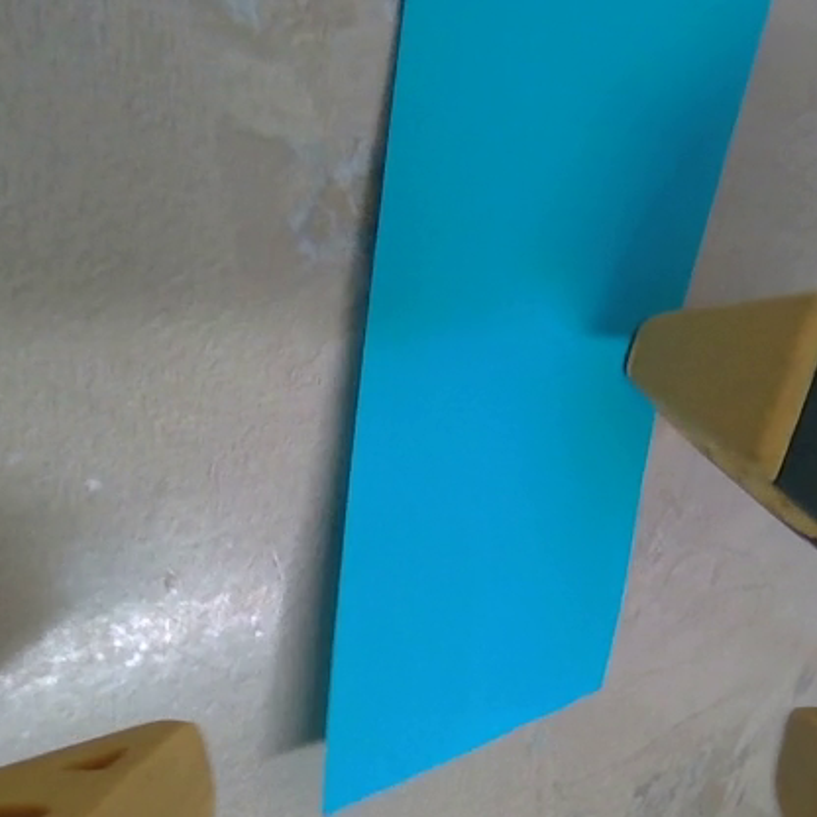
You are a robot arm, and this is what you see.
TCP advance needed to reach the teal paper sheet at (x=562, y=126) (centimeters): 9
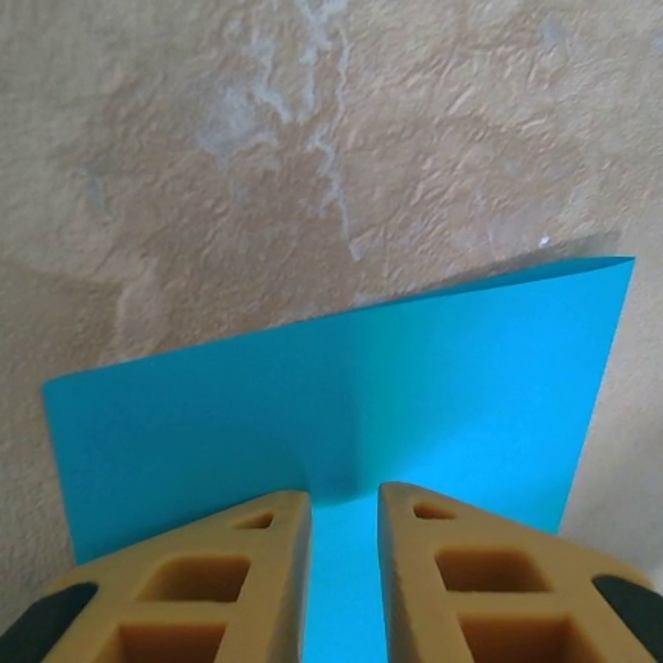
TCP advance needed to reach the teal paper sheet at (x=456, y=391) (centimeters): 1
